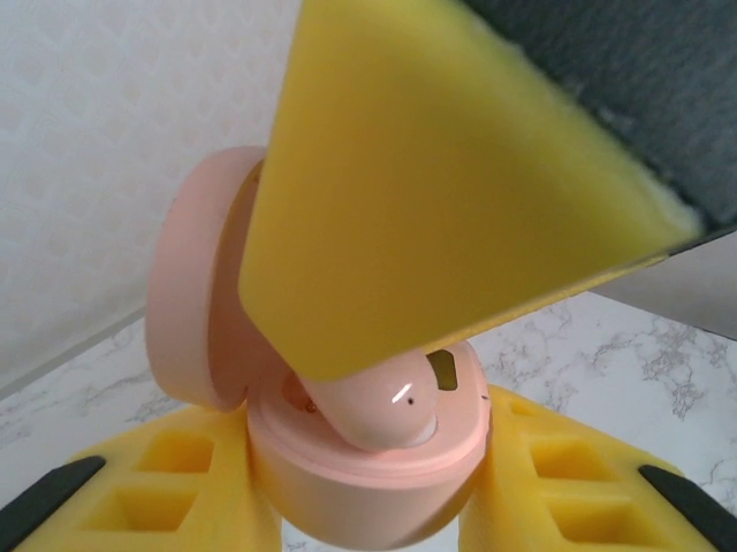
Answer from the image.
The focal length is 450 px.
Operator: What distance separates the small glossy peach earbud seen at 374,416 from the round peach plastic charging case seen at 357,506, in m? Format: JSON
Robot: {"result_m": 0.013}
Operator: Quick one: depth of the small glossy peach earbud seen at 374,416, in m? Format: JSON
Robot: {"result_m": 0.053}
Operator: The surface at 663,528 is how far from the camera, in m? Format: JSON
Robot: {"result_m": 0.047}
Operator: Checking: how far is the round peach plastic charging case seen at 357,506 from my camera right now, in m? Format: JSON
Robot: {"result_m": 0.057}
